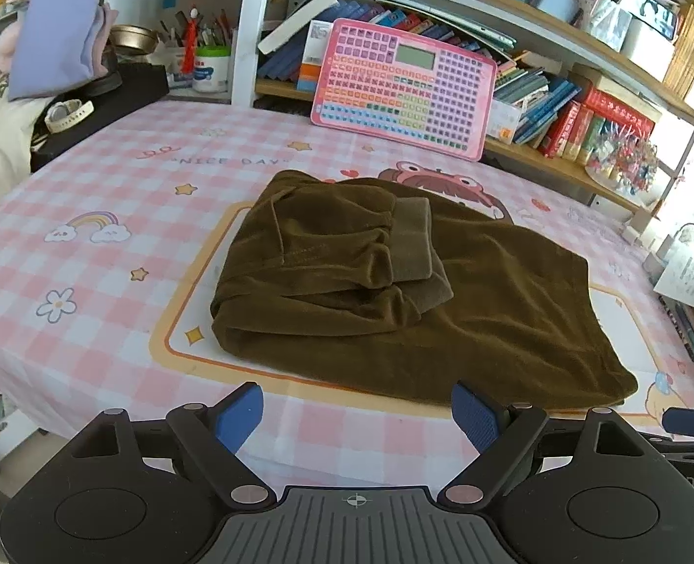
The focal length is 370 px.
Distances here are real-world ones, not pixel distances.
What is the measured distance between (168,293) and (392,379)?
0.585 feet

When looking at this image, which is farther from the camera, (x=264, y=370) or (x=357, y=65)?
(x=357, y=65)

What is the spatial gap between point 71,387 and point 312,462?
16.4 centimetres

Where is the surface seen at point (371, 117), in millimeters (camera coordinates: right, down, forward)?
(41, -285, 590)

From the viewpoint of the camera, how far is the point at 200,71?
2.070 feet

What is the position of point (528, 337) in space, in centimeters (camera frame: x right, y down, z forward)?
(15.0, 4.5, 27.5)

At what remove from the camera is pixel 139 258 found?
280 millimetres

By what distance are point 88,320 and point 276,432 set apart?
165 millimetres

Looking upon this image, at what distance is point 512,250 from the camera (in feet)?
1.160

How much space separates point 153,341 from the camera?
0.738 ft

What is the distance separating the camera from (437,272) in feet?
0.885

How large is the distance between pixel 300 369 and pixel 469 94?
23.22 inches

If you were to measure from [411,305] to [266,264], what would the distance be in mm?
105

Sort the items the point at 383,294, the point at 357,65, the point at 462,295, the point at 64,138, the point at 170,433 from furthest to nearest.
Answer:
1. the point at 357,65
2. the point at 64,138
3. the point at 462,295
4. the point at 383,294
5. the point at 170,433

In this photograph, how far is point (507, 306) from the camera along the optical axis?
30.3cm

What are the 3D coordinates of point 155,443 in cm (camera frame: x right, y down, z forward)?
(-5.1, 4.1, 8.0)

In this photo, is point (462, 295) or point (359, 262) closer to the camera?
point (359, 262)

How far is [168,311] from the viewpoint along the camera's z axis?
9.72 inches

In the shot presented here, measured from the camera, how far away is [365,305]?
0.253 m

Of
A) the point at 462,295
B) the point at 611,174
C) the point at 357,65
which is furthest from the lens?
the point at 611,174

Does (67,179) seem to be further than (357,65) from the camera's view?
No

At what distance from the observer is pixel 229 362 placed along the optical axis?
8.92 inches

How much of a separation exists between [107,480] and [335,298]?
0.669 feet
